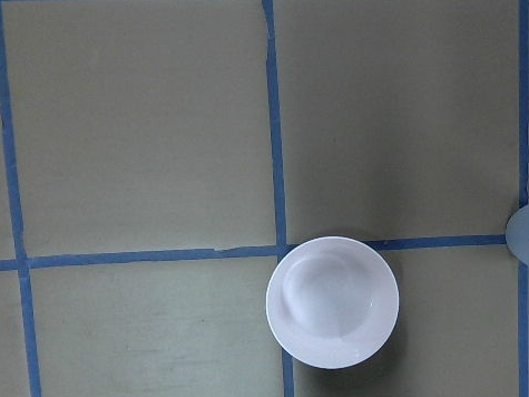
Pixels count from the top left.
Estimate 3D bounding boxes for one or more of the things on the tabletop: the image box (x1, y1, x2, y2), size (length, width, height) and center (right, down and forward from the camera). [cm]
- white plate: [266, 236, 399, 369], [11.8, 11.7, 3.4], [6.3, 9.6, 47.5] cm

